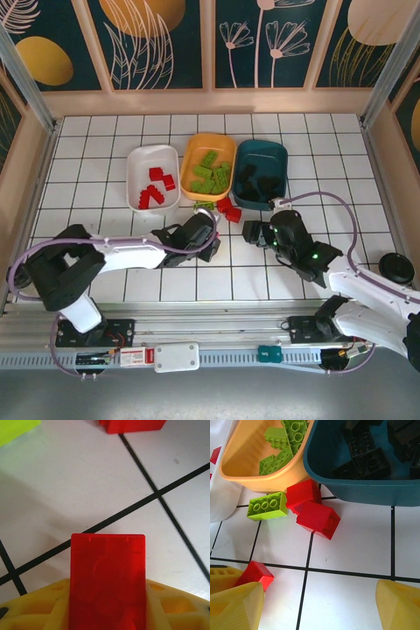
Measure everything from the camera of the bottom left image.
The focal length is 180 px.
- vertical fingertip jog to the red lego located at (107, 581) in wrist frame (centimetres; count down as positive): -4
